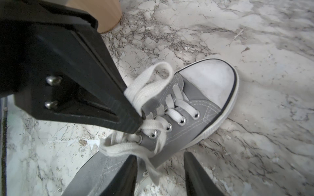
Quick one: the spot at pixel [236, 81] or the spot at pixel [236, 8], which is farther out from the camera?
The spot at pixel [236, 8]
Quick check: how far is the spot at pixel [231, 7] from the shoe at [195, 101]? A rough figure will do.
233 mm
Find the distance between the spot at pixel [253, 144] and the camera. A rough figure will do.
129 mm
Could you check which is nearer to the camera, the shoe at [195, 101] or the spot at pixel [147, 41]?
The shoe at [195, 101]
